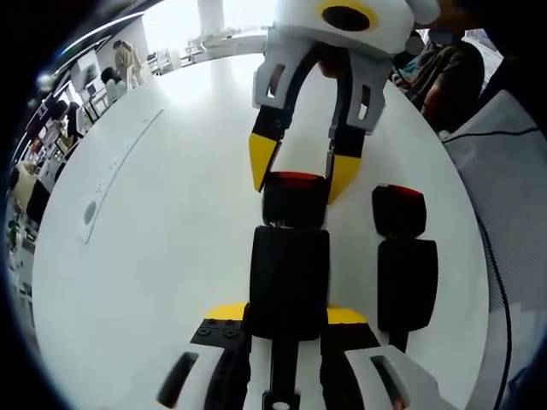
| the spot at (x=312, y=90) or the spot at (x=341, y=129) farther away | the spot at (x=312, y=90) |
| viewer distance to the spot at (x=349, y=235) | 0.145m |
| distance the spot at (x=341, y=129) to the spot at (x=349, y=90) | 0.032m |
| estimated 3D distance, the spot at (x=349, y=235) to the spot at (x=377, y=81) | 0.127m |
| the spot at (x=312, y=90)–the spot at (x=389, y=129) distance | 0.150m |
